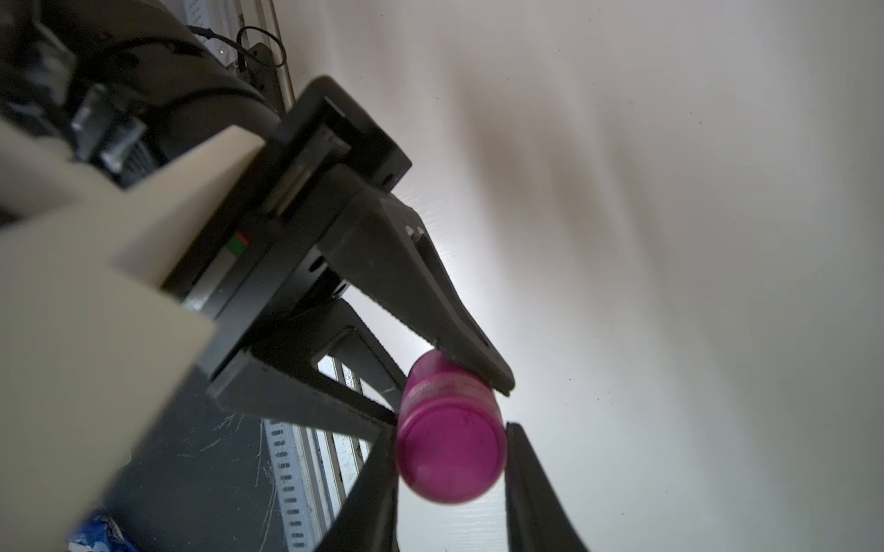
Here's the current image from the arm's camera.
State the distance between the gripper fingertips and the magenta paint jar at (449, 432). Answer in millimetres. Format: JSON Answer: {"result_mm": 14}
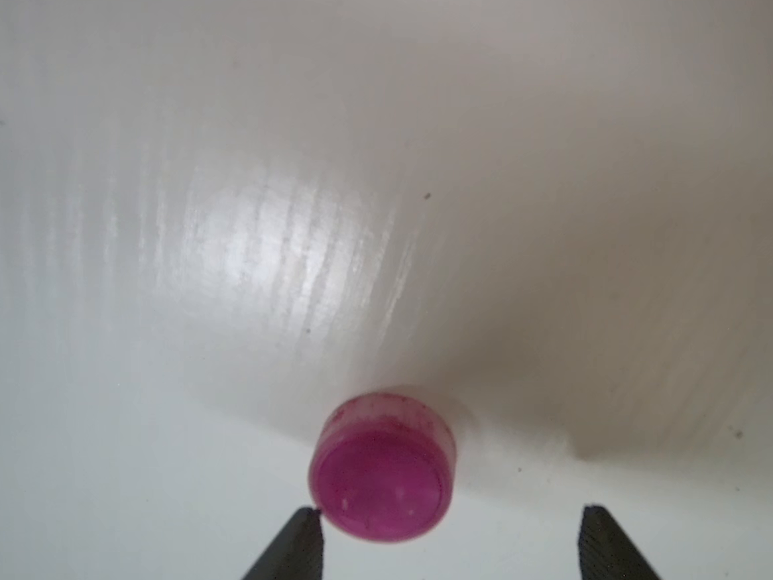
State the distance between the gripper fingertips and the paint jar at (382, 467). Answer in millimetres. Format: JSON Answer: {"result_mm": 20}
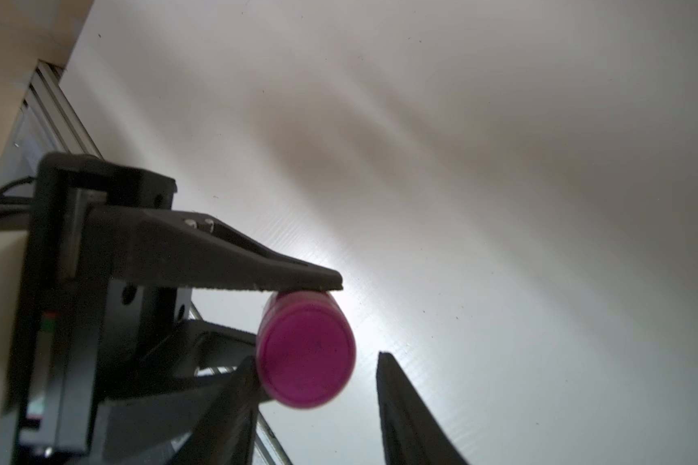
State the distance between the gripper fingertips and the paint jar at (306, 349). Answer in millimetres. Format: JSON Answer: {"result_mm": 11}
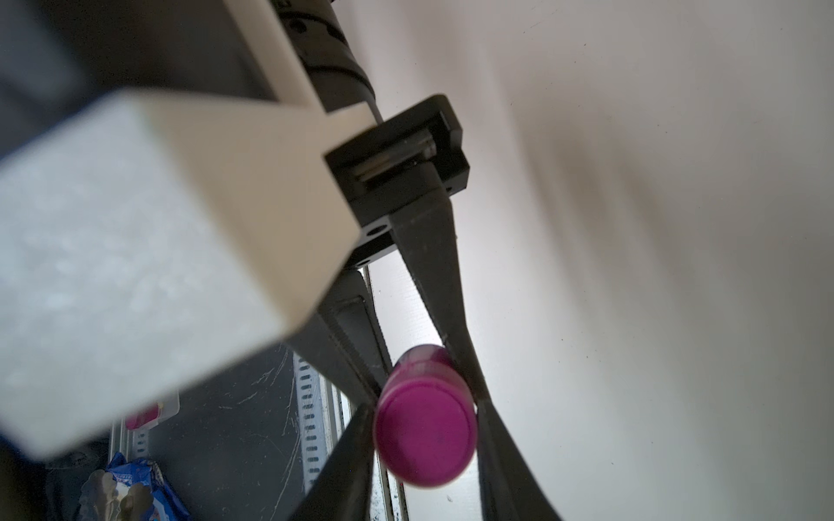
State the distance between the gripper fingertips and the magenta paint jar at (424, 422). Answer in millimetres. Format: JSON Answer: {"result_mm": 13}
